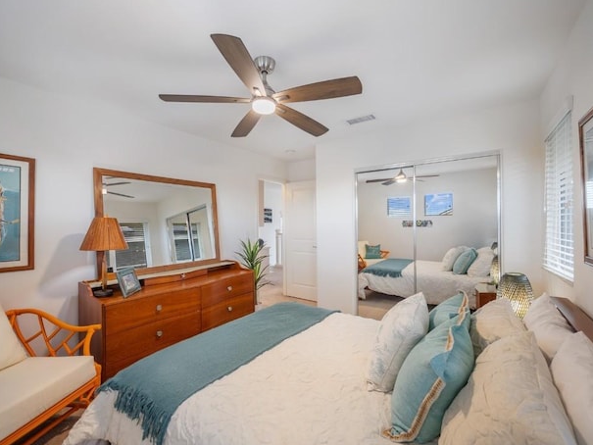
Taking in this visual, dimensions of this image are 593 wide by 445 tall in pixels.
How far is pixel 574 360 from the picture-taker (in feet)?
2.87

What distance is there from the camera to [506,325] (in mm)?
1196

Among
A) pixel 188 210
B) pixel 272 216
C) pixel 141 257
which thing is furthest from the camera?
pixel 272 216

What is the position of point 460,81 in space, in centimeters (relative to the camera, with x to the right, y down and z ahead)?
(138, -119, 229)

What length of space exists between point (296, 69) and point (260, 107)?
0.46 m

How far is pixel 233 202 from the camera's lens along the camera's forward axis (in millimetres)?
3937

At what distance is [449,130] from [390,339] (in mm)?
2698

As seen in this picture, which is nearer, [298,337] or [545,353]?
[545,353]

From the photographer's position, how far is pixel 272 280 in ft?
20.4

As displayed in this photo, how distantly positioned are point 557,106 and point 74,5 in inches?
128

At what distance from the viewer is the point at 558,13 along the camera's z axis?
154cm

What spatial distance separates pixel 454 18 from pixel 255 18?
3.78ft

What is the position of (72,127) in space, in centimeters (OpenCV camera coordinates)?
(-201, -85, 244)

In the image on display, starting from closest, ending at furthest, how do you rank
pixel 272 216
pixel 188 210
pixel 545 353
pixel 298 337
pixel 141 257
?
pixel 545 353, pixel 298 337, pixel 141 257, pixel 188 210, pixel 272 216

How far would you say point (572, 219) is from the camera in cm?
168

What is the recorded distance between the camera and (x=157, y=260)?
2.93m

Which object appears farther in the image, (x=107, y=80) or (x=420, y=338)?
(x=107, y=80)

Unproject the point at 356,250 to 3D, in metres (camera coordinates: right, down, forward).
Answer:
(0.81, 0.38, 3.65)

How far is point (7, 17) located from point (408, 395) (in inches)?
110

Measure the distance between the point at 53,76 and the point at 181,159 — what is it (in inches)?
53.0

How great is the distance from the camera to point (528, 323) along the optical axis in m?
1.39

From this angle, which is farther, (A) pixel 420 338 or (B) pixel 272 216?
(B) pixel 272 216

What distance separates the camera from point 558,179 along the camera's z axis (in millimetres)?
2167
